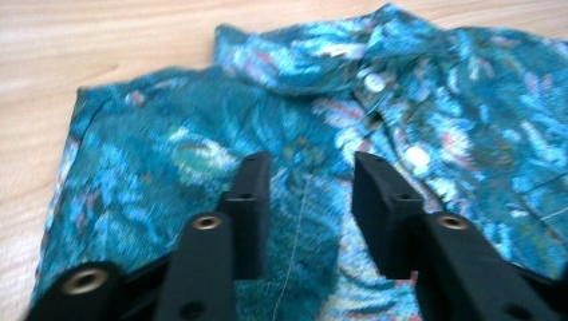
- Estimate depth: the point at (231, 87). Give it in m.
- about 0.151 m
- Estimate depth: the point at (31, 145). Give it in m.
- about 0.136 m
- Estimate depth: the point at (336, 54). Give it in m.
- about 0.188 m
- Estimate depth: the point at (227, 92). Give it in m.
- about 0.150 m
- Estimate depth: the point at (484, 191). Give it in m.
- about 0.152 m
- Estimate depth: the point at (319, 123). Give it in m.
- about 0.161 m
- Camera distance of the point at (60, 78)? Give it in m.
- about 0.160 m
